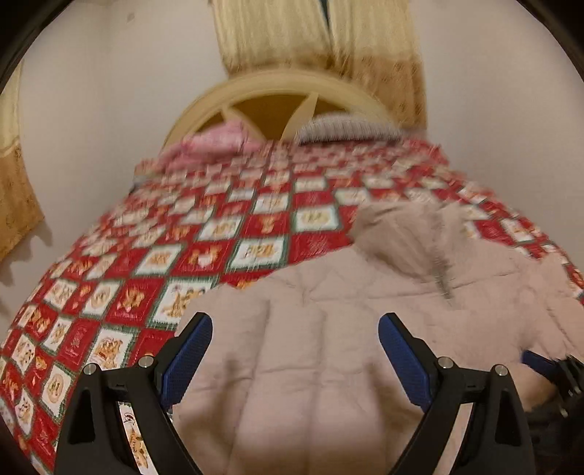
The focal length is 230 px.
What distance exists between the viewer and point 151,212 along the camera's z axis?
0.593 m

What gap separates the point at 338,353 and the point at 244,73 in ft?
5.514

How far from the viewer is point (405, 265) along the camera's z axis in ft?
0.799

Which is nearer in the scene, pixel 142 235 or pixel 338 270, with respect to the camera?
pixel 338 270

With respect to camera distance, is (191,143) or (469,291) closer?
(469,291)

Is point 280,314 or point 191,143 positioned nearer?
point 280,314

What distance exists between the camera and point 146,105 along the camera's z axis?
47.66 inches

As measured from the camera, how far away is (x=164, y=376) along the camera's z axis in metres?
0.061

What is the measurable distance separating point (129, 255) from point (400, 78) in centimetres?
181.5

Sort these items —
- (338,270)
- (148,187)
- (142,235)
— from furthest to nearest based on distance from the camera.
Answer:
1. (148,187)
2. (142,235)
3. (338,270)

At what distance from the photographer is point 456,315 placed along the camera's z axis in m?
0.186

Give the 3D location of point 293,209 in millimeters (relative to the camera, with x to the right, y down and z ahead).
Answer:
(-2, -87, 463)

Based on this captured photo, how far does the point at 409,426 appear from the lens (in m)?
0.103

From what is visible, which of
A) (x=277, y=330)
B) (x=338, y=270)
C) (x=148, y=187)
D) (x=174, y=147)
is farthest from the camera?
(x=174, y=147)

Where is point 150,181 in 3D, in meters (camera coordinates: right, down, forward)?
(-0.792, -0.382, 1.006)

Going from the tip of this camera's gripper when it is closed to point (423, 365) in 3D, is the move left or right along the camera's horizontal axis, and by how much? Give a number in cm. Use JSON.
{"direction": "right", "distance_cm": 4.8}

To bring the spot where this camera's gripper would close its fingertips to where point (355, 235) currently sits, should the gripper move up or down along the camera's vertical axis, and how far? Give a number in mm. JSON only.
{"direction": "up", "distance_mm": 55}

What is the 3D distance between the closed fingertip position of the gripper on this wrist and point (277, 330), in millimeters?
72

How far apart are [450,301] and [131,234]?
674 millimetres

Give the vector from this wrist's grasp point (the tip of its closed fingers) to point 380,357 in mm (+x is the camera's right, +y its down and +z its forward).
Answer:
(71, 53, 30)

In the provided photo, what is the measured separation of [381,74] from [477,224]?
1.440 meters

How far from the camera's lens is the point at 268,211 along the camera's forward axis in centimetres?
46.5

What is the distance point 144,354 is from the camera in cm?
19.4

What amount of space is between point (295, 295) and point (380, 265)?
4.45 inches

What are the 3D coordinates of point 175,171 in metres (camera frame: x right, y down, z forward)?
(-0.637, -0.424, 1.025)

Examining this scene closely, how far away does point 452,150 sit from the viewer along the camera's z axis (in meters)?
1.391

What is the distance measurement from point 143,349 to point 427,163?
106.4cm
